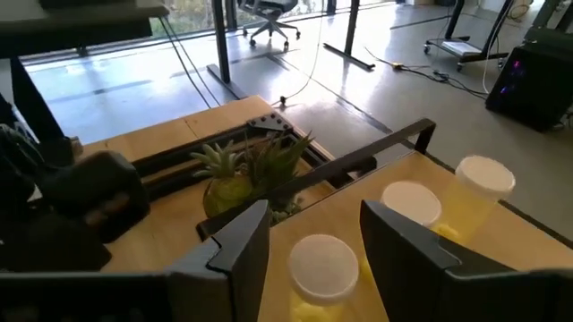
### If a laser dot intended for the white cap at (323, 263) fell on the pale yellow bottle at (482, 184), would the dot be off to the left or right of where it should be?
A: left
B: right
B

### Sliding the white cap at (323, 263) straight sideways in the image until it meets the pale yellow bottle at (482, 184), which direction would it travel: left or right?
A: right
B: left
A

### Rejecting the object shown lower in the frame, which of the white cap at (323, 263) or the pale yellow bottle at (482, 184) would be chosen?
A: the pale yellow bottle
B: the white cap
A

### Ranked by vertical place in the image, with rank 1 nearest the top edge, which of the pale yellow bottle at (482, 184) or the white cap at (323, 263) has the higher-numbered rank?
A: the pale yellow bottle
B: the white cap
B

